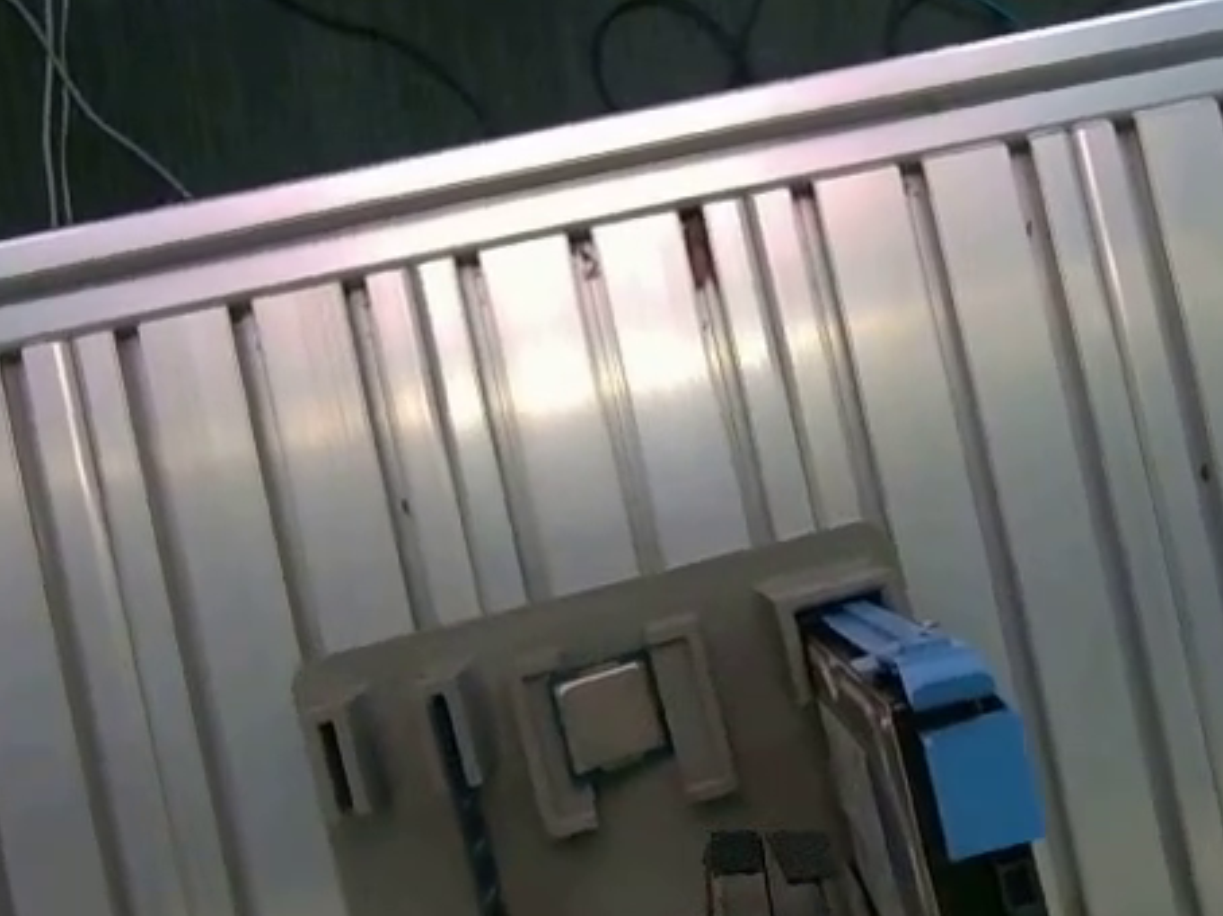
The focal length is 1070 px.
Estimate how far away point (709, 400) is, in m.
0.374
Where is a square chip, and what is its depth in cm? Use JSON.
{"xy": [607, 723], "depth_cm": 35.1}
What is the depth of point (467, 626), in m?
0.360
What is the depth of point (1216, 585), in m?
0.380
